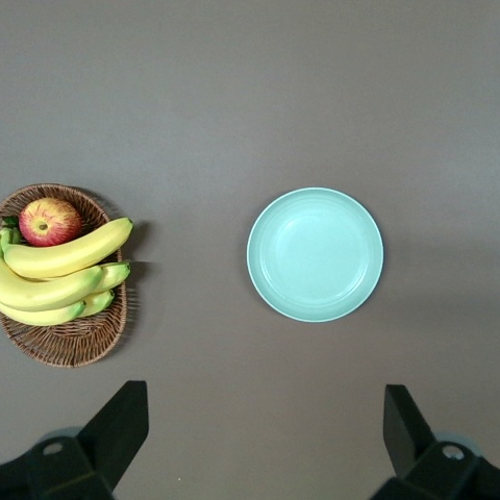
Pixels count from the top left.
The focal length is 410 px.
From the image, the width of the mint-green plate is estimated at 19.8 cm.
The brown wicker basket has a depth from the camera of 63.5 cm.
The camera sees the mint-green plate at a depth of 60.8 cm.
The real-world distance between the brown wicker basket at 78,343 and the mint-green plate at 315,245 is approximately 40.4 cm.
